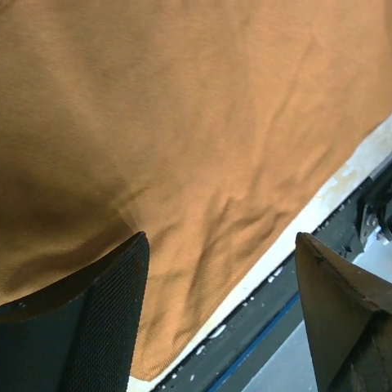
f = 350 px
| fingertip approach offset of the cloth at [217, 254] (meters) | 0.03 |
